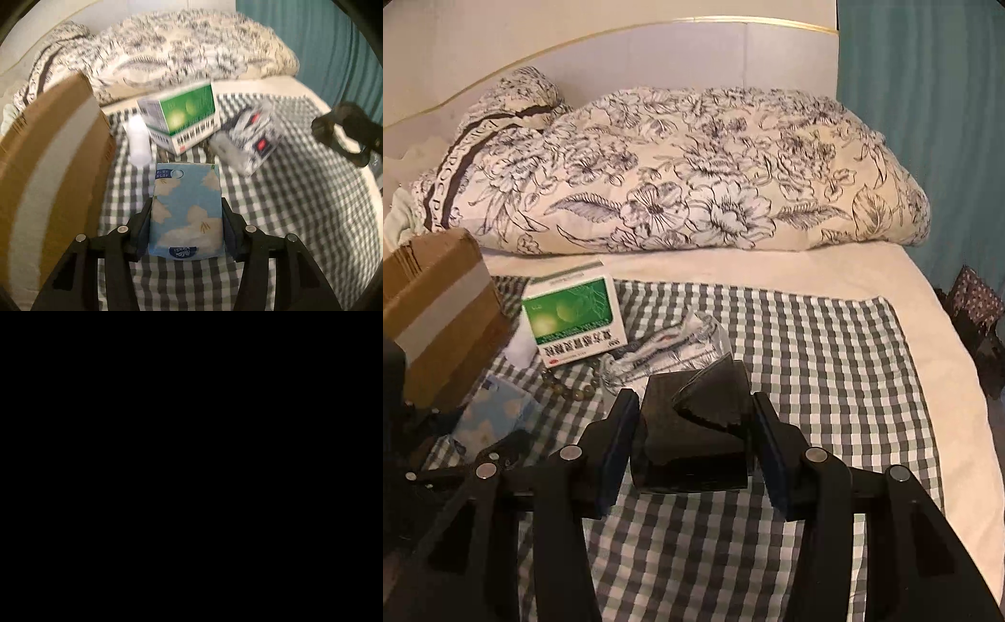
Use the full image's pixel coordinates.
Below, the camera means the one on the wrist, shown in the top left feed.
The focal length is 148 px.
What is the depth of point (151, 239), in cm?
8.6
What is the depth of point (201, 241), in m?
0.085
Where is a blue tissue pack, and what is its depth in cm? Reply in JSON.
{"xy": [187, 208], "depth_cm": 9.8}
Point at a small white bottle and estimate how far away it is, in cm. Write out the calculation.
Pixel: (139, 141)
Opposite edges: (128, 142), (150, 138)
Size in pixels = √((150 - 128)² + (142 - 138)²) = 22 px
Real size ≈ 3.4 cm
Depth = focal length · real size / size in pixels = 148 · 3.4 / 22 = 22.9 cm
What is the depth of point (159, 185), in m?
0.108
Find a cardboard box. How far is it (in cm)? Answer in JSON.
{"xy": [59, 153], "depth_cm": 10.1}
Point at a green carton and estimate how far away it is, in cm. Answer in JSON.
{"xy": [184, 119], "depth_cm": 17.5}
